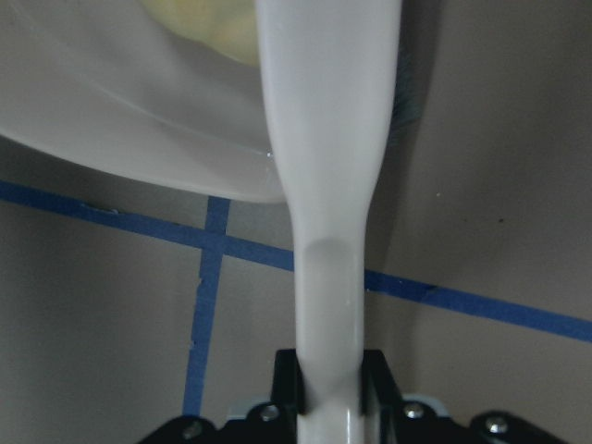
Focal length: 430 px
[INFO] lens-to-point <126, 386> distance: 233 millimetres.
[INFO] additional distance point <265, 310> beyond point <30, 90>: 46 millimetres.
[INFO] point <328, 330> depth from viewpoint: 141 millimetres.
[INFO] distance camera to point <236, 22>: 150 millimetres.
